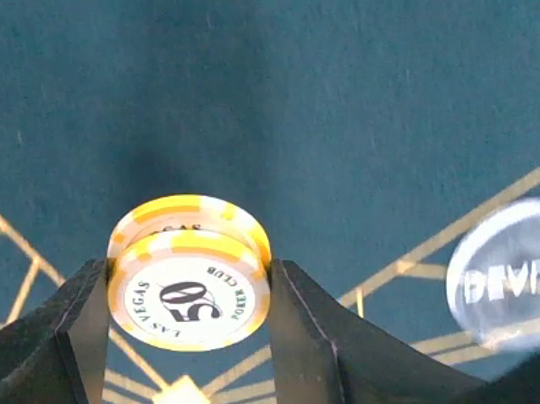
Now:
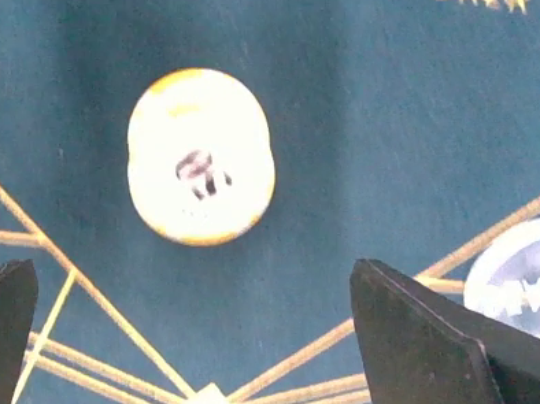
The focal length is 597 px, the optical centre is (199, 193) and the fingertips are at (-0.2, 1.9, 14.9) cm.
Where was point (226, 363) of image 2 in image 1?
[200, 354]
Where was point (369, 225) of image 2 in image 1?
[345, 208]
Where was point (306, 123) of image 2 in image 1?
[276, 101]
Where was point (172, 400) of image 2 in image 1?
[145, 392]
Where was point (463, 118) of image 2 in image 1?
[441, 94]
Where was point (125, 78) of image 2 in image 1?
[84, 56]
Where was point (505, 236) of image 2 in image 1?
[486, 218]
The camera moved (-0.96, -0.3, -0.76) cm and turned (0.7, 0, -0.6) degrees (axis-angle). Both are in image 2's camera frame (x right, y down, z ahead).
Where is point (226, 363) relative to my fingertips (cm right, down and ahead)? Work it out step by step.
In image 1: (200, 354)
Lens distortion: small
Corrected for the turn = (200, 354) rotated by (-0.7, 0, 0.6) degrees = (198, 362)
Parallax in x = 198 - 226 = -28 px
Pixels from centre = 198 - 199 = -1 px
Depth = (focal length * move right - pixels from centre * move ahead) / parallax = (597 * (-0.96) - (-1) * (-0.76)) / (-28) = (-573.12 - 0.76) / (-28) = -573.88 / (-28) = 20.5 cm
Right of the camera = (x - centre x) * depth / focal length = (226 - 199) * 20.5 / 597 = 0.9 cm
Down from the camera = (y - centre y) * depth / focal length = (363 - 193) * 20.5 / 597 = 5.8 cm
Offset = (right, down, depth) - fingertips = (0.9, 5.8, 20.5) - (-0.2, 1.9, 14.9) = (1.1, 3.9, 5.6) cm
Between the fingers? no
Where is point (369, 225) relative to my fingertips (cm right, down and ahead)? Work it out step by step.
In image 1: (345, 208)
Lens distortion: small
Corrected for the turn = (345, 208) rotated by (-0.7, 0, 0.6) degrees = (345, 217)
Parallax in x = 345 - 369 = -24 px
Pixels from centre = 345 - 199 = 146 px
Depth = (focal length * move right - pixels from centre * move ahead) / parallax = (597 * (-0.96) - 146 * (-0.76)) / (-24) = (-573.12 - (-110.96)) / (-24) = -462.16 / (-24) = 19.3 cm
Right of the camera = (x - centre x) * depth / focal length = (369 - 199) * 19.3 / 597 = 5.5 cm
Down from the camera = (y - centre y) * depth / focal length = (225 - 193) * 19.3 / 597 = 1.0 cm
Offset = (right, down, depth) - fingertips = (5.5, 1.0, 19.3) - (-0.2, 1.9, 14.9) = (5.7, -0.9, 4.4) cm
Between the fingers? no
